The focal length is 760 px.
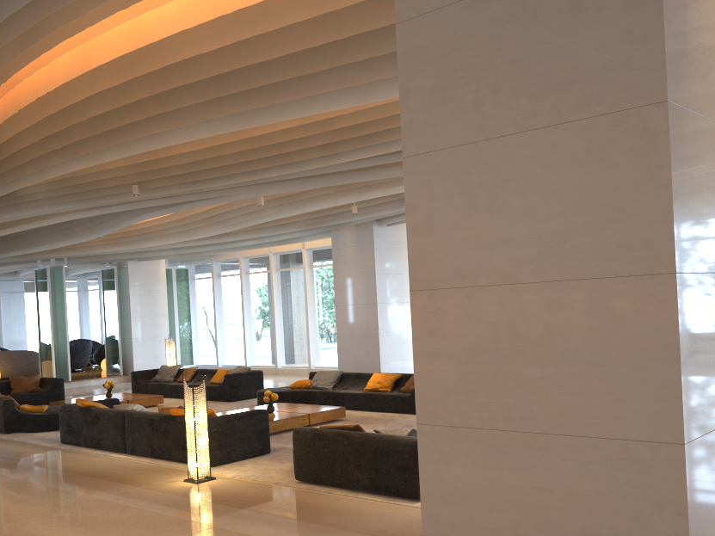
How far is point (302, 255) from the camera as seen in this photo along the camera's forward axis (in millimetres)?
21427

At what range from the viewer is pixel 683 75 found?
290 centimetres

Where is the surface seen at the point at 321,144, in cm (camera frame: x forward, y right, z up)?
(871, -40, 139)

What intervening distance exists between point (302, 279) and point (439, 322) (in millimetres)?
18074

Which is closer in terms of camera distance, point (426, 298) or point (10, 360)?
point (426, 298)

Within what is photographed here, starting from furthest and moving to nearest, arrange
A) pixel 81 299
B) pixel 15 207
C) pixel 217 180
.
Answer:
pixel 81 299, pixel 15 207, pixel 217 180

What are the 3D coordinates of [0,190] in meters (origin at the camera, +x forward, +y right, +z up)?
(10.20, -4.63, 0.99)

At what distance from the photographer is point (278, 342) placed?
2190 centimetres

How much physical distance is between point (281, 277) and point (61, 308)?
6.12 meters

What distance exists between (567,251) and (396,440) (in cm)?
433

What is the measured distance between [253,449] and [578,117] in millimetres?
7320

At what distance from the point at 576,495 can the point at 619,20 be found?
1846 mm

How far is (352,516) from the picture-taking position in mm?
6519

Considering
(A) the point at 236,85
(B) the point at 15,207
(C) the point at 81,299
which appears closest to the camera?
(A) the point at 236,85

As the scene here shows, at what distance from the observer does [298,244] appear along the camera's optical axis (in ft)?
69.6

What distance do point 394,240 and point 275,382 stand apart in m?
5.51

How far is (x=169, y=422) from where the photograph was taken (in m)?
9.50

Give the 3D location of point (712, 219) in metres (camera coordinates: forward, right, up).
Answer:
(3.06, 1.44, 0.20)

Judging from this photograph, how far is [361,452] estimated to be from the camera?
23.8 feet

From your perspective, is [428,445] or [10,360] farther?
[10,360]

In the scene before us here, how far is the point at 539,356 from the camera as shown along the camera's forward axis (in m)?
3.10

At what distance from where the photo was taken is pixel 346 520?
6.40m

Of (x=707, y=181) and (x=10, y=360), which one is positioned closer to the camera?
(x=707, y=181)
